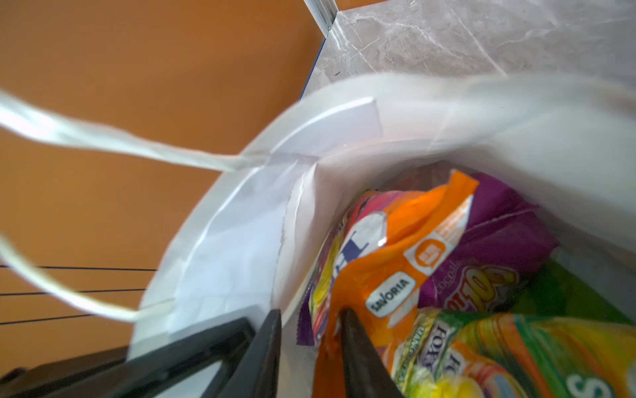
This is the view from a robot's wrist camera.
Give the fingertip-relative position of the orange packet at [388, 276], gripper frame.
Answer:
right by 2.8 centimeters, then up by 2.6 centimeters, then back by 0.1 centimeters
